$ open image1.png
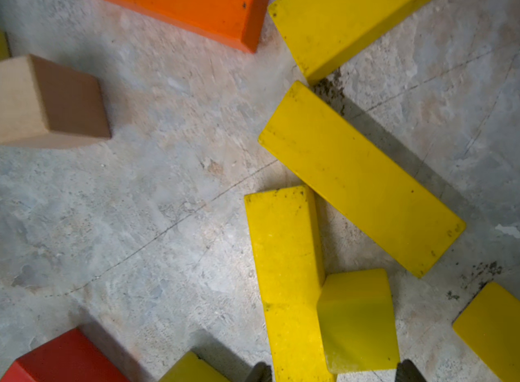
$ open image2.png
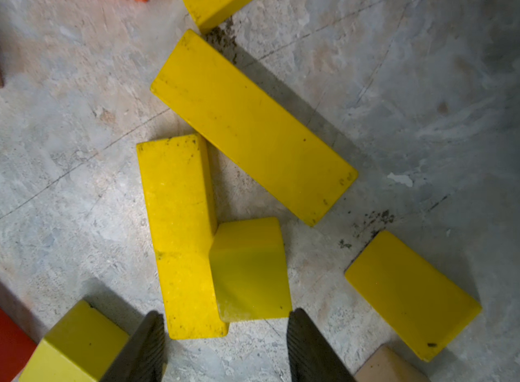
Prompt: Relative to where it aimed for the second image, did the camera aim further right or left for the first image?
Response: left

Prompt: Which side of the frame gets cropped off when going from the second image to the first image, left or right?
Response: right

